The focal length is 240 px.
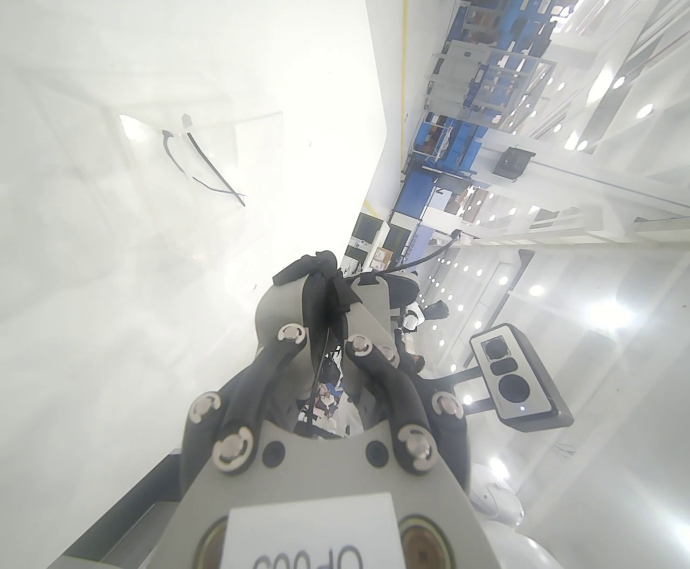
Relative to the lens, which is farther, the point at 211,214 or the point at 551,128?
the point at 551,128

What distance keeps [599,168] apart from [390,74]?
4.002m

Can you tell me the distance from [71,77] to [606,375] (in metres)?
5.079

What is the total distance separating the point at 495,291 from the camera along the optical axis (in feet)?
18.473

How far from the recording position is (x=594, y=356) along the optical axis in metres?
3.403

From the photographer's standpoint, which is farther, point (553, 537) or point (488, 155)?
point (488, 155)

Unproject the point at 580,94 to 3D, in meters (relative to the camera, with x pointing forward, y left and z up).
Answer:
(3.986, -4.122, 3.132)

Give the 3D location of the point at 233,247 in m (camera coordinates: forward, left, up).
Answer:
(0.262, 0.108, 0.038)

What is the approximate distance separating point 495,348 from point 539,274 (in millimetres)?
5995

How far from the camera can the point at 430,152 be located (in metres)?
5.050

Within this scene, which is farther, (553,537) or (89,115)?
(553,537)

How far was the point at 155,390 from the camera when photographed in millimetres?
237

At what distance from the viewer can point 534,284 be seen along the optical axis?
4736mm

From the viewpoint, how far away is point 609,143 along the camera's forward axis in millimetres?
3730

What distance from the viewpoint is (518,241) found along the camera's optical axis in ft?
16.802

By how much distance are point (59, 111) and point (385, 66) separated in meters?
2.884

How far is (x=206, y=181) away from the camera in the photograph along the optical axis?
198 millimetres
